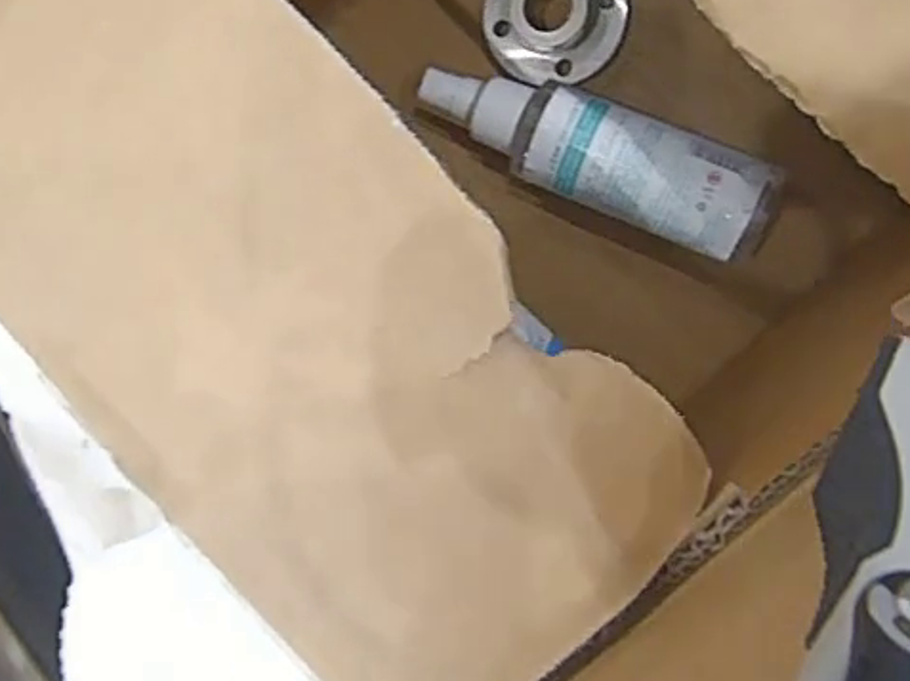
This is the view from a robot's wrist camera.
> Tearing strips off a print of this image starting at its top, which of the round metal flange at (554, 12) or the bottle at (613, 159) is torn away first? Return JSON.
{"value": "the round metal flange"}
> Tapping the bottle at (613, 159) on its left edge sends it which way, away from the centre or toward the centre of the image? Return JSON.
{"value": "away from the centre"}
